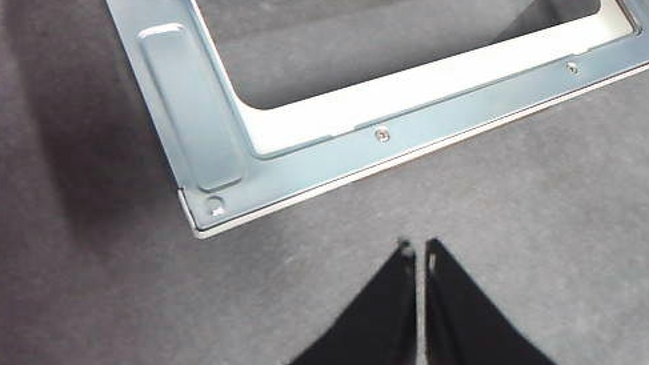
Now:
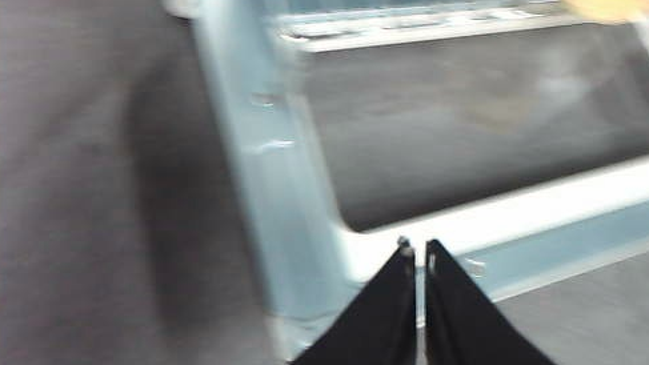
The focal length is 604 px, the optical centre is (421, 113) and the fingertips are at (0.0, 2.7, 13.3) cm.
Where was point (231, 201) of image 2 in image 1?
[129, 95]
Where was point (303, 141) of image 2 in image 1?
[198, 24]
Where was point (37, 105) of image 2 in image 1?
out of view
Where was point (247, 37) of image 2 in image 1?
out of view
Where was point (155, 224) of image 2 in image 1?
[48, 124]
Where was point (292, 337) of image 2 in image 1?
[197, 207]
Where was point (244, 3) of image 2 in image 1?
out of view
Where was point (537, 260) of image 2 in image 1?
[443, 121]
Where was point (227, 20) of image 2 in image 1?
out of view
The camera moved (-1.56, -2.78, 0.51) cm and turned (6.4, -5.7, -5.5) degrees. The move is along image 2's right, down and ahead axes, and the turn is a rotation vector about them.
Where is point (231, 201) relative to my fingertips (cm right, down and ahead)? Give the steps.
In image 1: (129, 95)
Lens distortion: small
Corrected for the turn = (129, 95) rotated by (-6.4, 5.7, 5.5) degrees = (200, 138)
Disparity in y = 138 − 201 = -63 px
Pixels from centre = 138 − 113 = 25 px
Depth = (focal length × move down − pixels from centre × move ahead) / disparity = (604 × (-2.78) − 25 × 0.51) / (-63) = (-1679.12 − 12.75) / (-63) = -1691.87 / (-63) = 26.9 cm
Right of the camera = (x − centre x) × depth / focal length = (231 − 421) × 26.9 / 604 = -8.5 cm
Down from the camera = (y − centre y) × depth / focal length = (201 − 113) × 26.9 / 604 = 3.9 cm
Offset = (right, down, depth) − fingertips = (-8.5, 3.9, 26.9) − (0.0, 2.7, 13.3) = (-8.5, 1.2, 13.6) cm
Between the fingers? no
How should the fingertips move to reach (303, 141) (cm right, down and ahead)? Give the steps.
In image 1: (198, 24)
Lens distortion: small
Corrected for the turn = (198, 24) rotated by (-6.4, 5.7, 5.5) degrees = (272, 76)
Disparity in y = 76 − 141 = -65 px
Pixels from centre = 76 − 113 = -37 px
Depth = (focal length × move down − pixels from centre × move ahead) / disparity = (604 × (-2.78) − (-37) × 0.51) / (-65) = (-1679.12 − (-18.87)) / (-65) = -1660.25 / (-65) = 25.5 cm
Right of the camera = (x − centre x) × depth / focal length = (303 − 421) × 25.5 / 604 = -5.0 cm
Down from the camera = (y − centre y) × depth / focal length = (141 − 113) × 25.5 / 604 = 1.2 cm
Offset = (right, down, depth) − fingertips = (-5.0, 1.2, 25.5) − (0.0, 2.7, 13.3) = (-5.0, -1.5, 12.2) cm
Between the fingers? no
